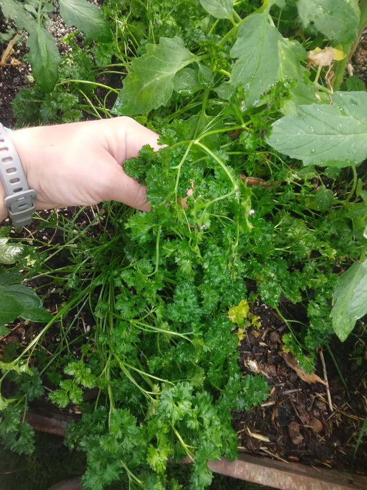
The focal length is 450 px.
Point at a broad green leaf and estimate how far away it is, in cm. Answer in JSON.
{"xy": [256, 56], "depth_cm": 38.0}
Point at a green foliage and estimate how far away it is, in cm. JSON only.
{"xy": [153, 77], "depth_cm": 42.8}
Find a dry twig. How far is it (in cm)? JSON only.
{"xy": [326, 381], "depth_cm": 54.3}
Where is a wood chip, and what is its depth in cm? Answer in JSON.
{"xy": [299, 369], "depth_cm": 54.3}
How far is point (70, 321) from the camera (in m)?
0.530
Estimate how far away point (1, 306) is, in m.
0.370
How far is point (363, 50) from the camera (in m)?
0.550
